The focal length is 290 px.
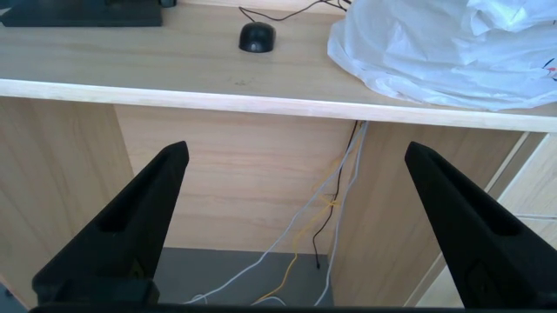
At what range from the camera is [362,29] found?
32.7cm

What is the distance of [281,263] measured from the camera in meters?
1.18

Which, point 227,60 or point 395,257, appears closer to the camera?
point 227,60

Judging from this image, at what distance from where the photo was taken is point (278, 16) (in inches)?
24.13

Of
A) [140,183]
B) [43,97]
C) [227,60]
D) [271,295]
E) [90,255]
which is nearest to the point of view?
[90,255]

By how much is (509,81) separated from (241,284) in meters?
1.08

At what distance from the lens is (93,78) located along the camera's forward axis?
29.7 cm

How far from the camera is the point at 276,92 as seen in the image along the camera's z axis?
0.30 m

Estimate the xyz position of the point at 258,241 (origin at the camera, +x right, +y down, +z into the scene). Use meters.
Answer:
(-0.086, 0.333, 1.220)

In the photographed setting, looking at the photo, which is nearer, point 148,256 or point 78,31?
point 148,256

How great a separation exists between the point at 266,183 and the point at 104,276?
0.94 metres

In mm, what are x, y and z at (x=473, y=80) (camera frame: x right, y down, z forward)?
(190, -81, 276)

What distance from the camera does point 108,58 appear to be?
35.0cm

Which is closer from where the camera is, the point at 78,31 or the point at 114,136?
the point at 78,31

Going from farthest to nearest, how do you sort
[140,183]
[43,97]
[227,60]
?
[227,60], [43,97], [140,183]

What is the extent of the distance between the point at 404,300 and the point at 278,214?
0.58m

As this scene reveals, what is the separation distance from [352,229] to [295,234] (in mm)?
303

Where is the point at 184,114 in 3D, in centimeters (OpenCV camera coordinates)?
(-27.8, -14.4, 83.2)

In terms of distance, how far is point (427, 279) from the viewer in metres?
0.52

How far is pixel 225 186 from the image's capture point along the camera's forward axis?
101.2 centimetres

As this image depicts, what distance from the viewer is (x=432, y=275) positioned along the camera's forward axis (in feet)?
1.66

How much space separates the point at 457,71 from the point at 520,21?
63 mm

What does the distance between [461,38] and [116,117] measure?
2.834 feet
